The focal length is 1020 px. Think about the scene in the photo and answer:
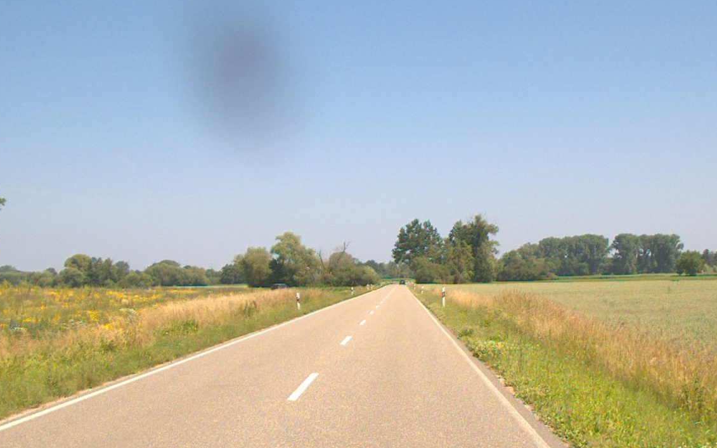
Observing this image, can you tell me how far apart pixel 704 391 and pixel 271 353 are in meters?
11.9

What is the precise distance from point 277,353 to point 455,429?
12.0 metres

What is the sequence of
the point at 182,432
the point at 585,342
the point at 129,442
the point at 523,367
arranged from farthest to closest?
the point at 585,342 > the point at 523,367 > the point at 182,432 > the point at 129,442

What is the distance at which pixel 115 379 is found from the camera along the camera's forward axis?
16.6m

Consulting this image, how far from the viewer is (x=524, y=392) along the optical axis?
13882 millimetres

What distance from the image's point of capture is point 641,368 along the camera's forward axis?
15.2m

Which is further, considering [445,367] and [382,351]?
[382,351]

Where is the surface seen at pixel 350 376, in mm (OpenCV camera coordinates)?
(-123, 2382, 16772)

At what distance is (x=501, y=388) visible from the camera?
14656mm

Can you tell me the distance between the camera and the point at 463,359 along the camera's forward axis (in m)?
20.2

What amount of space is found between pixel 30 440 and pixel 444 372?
845 centimetres

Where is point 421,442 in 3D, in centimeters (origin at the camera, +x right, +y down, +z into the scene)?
(60, 200, 974)

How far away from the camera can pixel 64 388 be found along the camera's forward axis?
46.8ft

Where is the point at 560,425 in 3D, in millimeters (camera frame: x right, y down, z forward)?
(2164, 2059, 10778)

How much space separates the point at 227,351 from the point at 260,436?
13.2 metres

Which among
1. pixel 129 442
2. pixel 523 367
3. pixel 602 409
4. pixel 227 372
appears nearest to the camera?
pixel 129 442

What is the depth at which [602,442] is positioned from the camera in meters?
9.42

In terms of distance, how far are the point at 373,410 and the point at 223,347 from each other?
1305 cm

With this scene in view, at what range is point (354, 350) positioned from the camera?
22988 mm

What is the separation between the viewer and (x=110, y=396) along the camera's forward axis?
14.2 meters

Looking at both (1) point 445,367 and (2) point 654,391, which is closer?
(2) point 654,391

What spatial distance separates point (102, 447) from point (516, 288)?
26.7m

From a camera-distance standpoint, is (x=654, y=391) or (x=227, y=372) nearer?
(x=654, y=391)
